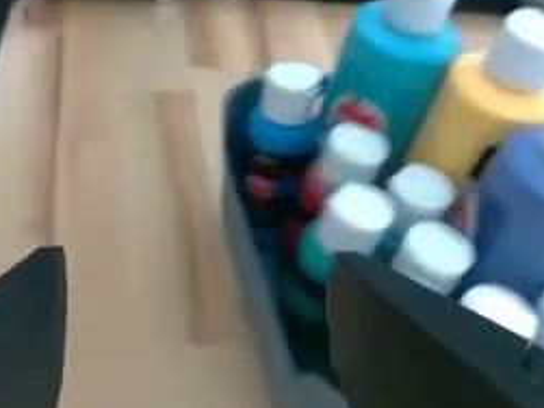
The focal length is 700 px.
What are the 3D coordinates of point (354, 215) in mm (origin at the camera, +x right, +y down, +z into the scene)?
(32, 5, 296)

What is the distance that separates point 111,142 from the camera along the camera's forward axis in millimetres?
436

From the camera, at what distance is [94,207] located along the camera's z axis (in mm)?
398

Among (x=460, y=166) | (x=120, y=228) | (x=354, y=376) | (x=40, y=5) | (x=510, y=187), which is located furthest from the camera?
(x=40, y=5)

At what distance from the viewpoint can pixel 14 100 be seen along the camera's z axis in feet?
1.449

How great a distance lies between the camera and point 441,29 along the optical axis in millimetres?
327

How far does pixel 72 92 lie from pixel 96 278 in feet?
0.511

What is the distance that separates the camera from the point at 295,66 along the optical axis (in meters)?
0.358

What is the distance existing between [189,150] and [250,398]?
172mm

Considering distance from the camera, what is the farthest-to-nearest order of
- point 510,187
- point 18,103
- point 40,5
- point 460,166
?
1. point 40,5
2. point 18,103
3. point 460,166
4. point 510,187

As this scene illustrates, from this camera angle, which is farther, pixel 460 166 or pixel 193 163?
pixel 193 163

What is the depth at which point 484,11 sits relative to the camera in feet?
2.138

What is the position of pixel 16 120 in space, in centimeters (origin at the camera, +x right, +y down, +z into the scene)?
(-16.4, -5.4, 43.0)

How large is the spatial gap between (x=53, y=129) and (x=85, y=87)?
0.156 feet

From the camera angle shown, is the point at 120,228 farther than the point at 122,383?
Yes

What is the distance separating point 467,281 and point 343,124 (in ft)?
0.298

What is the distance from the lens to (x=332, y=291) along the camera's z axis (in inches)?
4.20

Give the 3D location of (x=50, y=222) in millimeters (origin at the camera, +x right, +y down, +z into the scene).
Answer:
(-125, 10, 381)

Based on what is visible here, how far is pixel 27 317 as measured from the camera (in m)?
0.079

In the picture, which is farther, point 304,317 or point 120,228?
point 120,228

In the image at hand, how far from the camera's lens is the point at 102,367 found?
330 millimetres

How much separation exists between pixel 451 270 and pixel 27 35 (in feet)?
1.158

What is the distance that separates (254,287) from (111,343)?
0.076 m
